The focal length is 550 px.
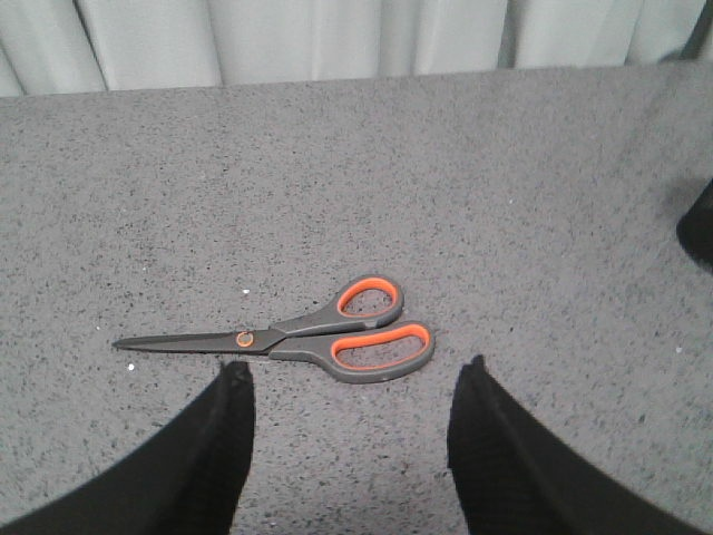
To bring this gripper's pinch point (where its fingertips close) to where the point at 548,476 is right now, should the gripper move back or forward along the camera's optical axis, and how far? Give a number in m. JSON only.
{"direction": "back", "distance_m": 0.042}

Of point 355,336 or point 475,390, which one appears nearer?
point 475,390

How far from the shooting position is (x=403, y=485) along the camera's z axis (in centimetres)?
30.4

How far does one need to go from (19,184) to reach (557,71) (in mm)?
529

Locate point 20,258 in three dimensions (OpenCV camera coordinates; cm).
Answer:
(-23.6, 0.9, 38.8)

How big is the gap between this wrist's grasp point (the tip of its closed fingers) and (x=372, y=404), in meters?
0.228

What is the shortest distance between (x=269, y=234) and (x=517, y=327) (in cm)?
19.3

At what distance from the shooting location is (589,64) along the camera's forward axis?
612mm

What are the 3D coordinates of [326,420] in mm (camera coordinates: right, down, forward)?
(-18, 104, 326)

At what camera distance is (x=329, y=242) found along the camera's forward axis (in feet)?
1.372

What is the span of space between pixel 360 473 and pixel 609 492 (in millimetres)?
256

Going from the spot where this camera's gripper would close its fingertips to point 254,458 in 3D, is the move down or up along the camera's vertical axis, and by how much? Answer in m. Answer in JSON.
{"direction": "down", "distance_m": 0.086}

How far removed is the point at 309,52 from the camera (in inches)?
21.22

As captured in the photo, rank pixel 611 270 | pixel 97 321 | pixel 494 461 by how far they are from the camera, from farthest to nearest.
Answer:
pixel 611 270
pixel 97 321
pixel 494 461

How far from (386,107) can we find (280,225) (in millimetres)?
187

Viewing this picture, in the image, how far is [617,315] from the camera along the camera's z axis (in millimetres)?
389

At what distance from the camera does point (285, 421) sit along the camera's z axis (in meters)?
0.324

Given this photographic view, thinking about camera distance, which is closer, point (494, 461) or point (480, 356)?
point (494, 461)

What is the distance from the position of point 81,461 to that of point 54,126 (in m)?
0.309

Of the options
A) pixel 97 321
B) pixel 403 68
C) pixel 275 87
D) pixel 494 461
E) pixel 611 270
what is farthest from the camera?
pixel 403 68

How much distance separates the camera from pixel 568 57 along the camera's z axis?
1.975 feet

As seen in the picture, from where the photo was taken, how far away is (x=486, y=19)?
1.814 ft

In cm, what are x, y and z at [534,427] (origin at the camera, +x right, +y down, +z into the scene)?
(2.8, 2.9, 8.8)

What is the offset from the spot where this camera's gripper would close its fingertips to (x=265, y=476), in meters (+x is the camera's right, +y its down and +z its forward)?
(-0.050, 0.093, 0.186)

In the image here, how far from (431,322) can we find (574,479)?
11.98 inches

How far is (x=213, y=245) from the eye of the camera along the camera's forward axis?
40.8 cm

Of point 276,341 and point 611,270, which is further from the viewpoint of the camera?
point 611,270
